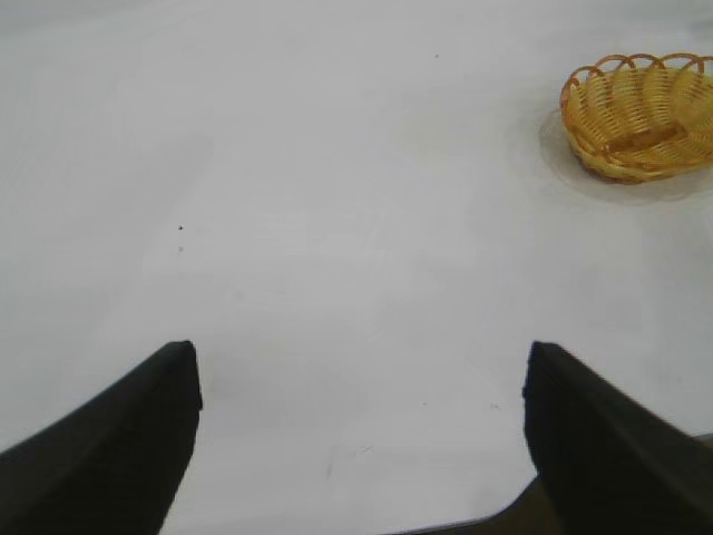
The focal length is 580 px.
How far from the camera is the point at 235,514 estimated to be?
320mm

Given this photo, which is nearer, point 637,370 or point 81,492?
point 81,492

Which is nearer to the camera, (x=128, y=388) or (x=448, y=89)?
(x=128, y=388)

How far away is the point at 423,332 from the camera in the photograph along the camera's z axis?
0.385 metres

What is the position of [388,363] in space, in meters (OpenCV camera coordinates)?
(0.016, 0.072, 0.372)

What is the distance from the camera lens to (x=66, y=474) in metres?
0.074

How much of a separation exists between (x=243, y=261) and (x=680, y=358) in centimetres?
29.9

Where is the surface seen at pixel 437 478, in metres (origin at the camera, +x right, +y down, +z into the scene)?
(0.042, 0.130, 0.333)

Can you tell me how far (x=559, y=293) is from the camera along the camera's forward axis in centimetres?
40.3

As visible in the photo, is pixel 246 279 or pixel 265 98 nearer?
pixel 246 279

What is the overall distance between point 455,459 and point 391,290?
0.392 ft

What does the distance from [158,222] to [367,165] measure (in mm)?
167

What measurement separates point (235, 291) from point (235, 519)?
5.74 inches

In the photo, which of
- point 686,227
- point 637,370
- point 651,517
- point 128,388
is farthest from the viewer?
point 686,227

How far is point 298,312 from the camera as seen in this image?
392 millimetres

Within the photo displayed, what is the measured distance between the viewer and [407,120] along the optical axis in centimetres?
49.9

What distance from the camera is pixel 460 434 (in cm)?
34.8

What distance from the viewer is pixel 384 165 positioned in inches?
18.46

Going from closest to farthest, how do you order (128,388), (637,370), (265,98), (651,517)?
(651,517)
(128,388)
(637,370)
(265,98)

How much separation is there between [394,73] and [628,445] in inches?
19.34

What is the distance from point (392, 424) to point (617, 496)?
0.285 m

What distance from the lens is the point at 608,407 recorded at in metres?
0.093

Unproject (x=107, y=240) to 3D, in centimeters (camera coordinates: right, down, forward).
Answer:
(-18.6, -0.9, 42.0)
